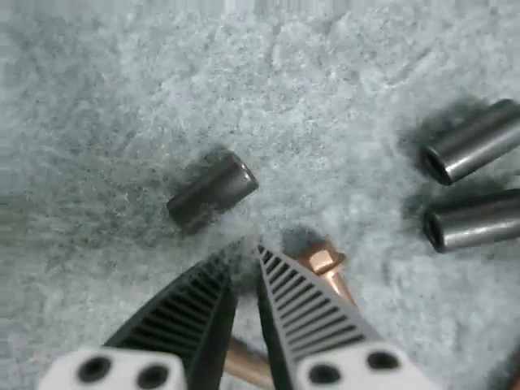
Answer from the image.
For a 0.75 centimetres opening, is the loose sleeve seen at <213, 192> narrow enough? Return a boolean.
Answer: false
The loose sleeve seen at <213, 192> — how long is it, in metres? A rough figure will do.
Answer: 0.03
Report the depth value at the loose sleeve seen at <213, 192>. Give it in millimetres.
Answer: 139
